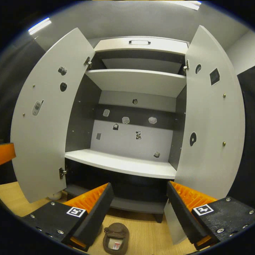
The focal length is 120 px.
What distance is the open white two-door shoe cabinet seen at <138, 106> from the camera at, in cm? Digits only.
70.4
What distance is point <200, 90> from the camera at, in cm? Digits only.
25.6
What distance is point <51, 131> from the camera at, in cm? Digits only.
34.6
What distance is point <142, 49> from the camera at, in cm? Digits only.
42.3
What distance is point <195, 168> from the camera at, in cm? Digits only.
23.1
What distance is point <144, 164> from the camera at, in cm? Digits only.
52.9
